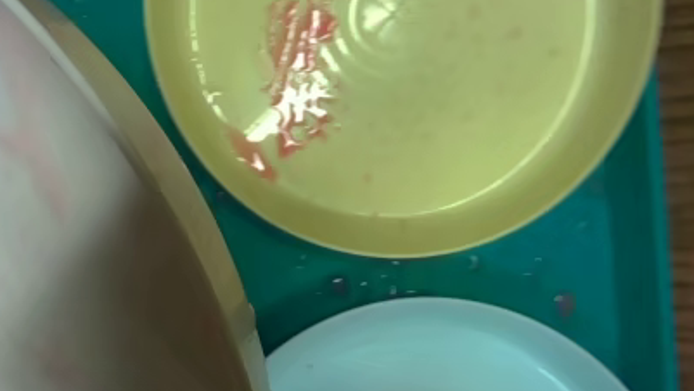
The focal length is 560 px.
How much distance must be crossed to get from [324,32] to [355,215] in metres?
0.073

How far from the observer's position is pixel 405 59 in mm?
230

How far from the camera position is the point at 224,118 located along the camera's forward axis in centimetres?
21.6

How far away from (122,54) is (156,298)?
0.149 meters

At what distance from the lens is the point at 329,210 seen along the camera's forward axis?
22.4cm

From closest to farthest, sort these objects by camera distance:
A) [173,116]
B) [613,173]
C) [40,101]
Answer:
[40,101] < [173,116] < [613,173]

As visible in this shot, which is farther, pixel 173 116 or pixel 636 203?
pixel 636 203

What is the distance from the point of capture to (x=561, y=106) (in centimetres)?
23.3

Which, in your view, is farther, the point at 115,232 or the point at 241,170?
the point at 241,170

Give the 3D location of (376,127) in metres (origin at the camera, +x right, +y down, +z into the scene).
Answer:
(0.011, -0.027, 0.228)

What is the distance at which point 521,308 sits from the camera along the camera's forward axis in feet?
0.778

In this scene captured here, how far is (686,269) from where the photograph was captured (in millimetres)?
249

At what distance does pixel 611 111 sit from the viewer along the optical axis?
0.232 m

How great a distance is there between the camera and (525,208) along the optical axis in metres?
0.229

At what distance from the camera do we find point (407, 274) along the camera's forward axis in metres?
0.230

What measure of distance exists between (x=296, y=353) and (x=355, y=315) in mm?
27

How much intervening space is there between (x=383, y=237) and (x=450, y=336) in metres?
0.047

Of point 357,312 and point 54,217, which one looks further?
point 357,312

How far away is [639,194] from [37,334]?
0.752 feet

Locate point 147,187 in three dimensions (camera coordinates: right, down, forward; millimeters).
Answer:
(-36, -1, 98)

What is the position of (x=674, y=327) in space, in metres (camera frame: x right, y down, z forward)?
(0.133, 0.055, 0.247)

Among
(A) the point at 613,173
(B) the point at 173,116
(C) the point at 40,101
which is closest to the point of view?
(C) the point at 40,101

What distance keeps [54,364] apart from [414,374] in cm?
14.9
